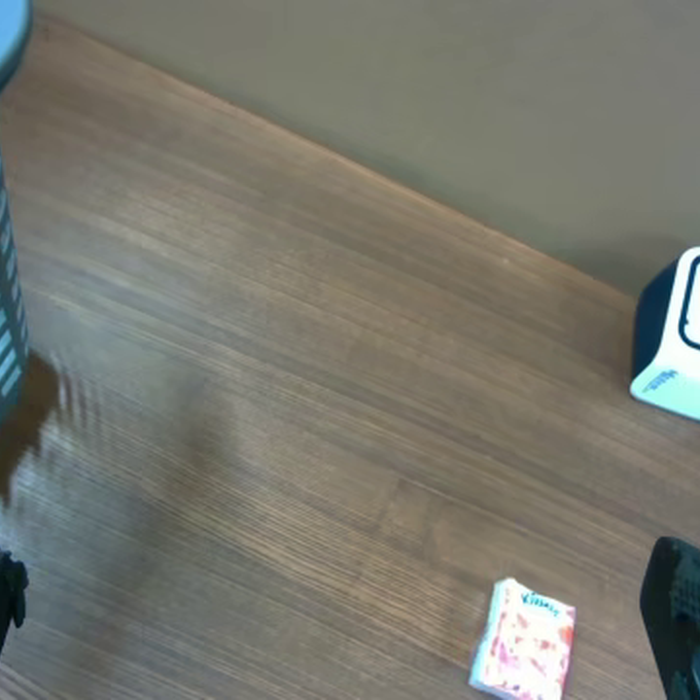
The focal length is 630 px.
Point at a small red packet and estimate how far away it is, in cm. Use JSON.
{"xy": [520, 667], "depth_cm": 39.1}
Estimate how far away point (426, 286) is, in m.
0.568
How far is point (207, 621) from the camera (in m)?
0.401
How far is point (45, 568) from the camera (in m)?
0.398
